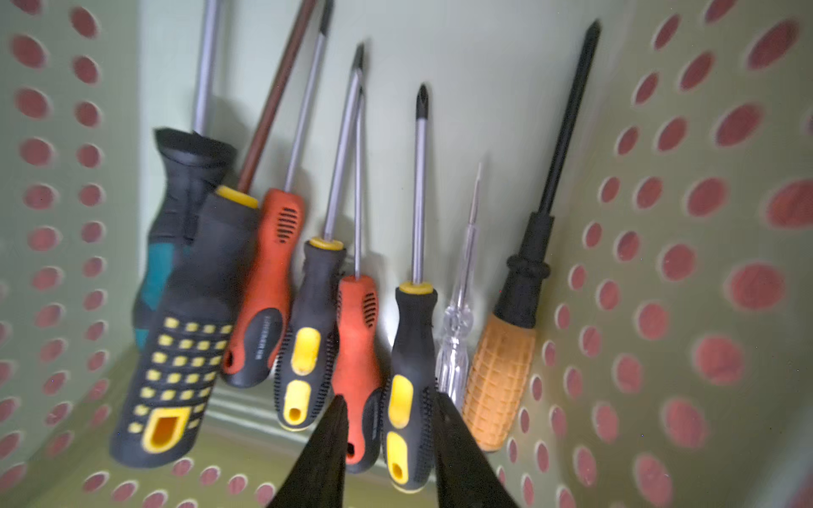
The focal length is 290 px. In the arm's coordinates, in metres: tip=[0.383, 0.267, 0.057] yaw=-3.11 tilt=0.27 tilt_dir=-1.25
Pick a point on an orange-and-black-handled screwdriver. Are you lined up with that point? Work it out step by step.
Orange-and-black-handled screwdriver: at (357, 374)
Spot straight below the gripper: (403, 370)
Error right in the image: about -0.020 m
Error up in the image: about -0.004 m
Image right, in the arm's axes = (cos(yaw), sin(yaw)) = (cos(-3.11), sin(-3.11)) = (-1.000, -0.032)
Image up, in the arm's axes = (-sin(yaw), cos(yaw)) = (0.032, -1.000)
Move = error right * image right + error up * image up = -0.020 * (-1.000, -0.032) + (-0.004) * (0.032, -1.000) = (0.020, 0.005) m
Target = tip + move = (0.383, 0.267) + (0.020, 0.005) = (0.403, 0.272) m
Length of the move = sqrt(0.020^2 + 0.005^2) = 0.021 m
Lined up (within 0.02 m)? 0.021 >= 0.02, so no
